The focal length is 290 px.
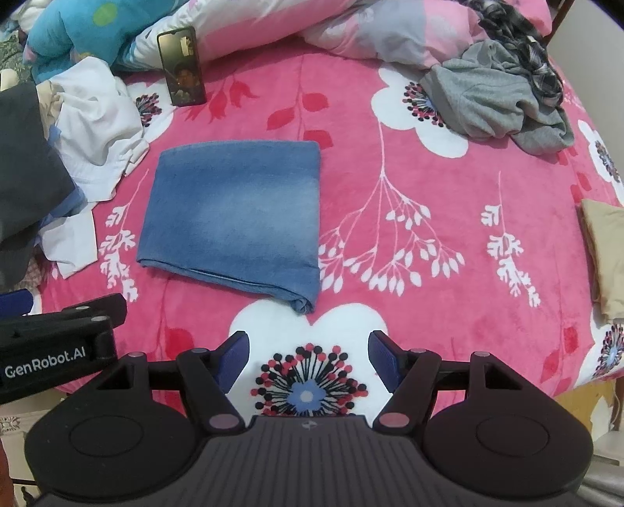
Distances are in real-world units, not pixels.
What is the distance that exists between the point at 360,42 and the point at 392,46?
0.06 meters

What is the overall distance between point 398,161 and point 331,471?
0.43 metres

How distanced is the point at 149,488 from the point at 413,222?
15.53 inches

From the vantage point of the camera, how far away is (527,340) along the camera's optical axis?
333 millimetres

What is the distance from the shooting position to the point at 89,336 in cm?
8.8

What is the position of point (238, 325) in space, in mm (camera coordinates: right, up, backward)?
(-91, -68, -343)

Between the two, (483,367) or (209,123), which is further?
(209,123)

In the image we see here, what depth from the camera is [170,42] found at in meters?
0.32

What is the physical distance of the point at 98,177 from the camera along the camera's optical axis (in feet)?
1.25

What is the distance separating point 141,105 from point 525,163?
74.2 centimetres

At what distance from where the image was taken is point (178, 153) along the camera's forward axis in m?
0.34

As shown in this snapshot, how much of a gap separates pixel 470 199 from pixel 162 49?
560mm

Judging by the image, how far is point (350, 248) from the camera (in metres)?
0.37

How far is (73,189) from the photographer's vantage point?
32.3 cm

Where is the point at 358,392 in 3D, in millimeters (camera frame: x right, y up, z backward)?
(55, -149, -326)

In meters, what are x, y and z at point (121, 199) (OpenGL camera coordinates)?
(-0.307, 0.113, -0.385)

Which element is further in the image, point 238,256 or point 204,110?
point 204,110

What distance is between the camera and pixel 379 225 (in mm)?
375

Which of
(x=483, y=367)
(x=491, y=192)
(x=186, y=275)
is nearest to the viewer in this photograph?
(x=483, y=367)

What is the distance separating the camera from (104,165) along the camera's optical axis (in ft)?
1.26

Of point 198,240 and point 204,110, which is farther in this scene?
point 204,110

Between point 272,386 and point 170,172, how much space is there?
306mm

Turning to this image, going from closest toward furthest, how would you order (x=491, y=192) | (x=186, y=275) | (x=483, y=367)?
(x=483, y=367), (x=186, y=275), (x=491, y=192)
